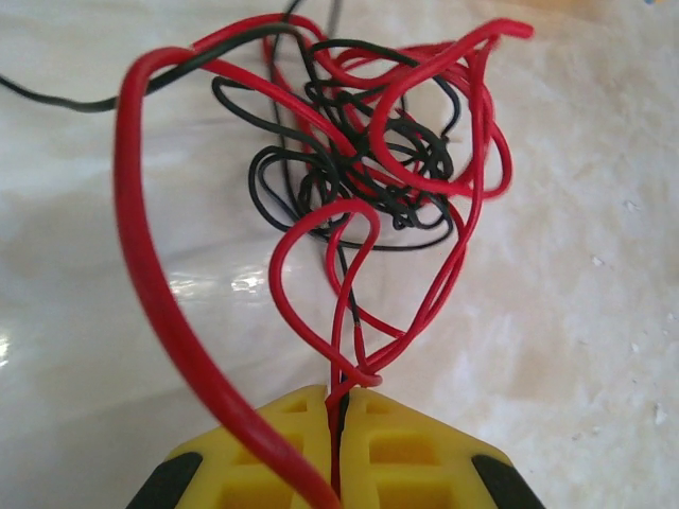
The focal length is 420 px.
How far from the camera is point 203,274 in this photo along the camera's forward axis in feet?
0.362

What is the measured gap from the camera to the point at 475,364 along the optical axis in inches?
6.24

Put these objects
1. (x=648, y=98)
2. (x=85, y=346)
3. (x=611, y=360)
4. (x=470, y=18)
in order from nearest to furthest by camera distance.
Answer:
(x=85, y=346)
(x=470, y=18)
(x=611, y=360)
(x=648, y=98)

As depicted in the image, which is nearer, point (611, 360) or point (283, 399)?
point (283, 399)

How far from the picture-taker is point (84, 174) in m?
0.099

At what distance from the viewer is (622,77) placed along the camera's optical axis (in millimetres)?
243

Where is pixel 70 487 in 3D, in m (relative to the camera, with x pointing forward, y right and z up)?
(0.091, -0.058, -0.051)

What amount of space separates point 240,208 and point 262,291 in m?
0.024

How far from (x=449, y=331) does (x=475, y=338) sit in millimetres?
14

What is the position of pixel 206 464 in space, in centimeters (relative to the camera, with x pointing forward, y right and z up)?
(6.2, -1.9, -3.1)

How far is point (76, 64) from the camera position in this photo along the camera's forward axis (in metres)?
0.100

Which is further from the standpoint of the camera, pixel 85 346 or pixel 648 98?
pixel 648 98

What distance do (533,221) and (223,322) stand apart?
0.472 feet

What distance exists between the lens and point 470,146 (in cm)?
16.9

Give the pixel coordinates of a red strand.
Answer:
(337,318)

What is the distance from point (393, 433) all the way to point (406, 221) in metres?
0.077

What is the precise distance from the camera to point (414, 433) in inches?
2.84

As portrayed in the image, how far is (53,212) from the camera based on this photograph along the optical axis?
0.311 ft
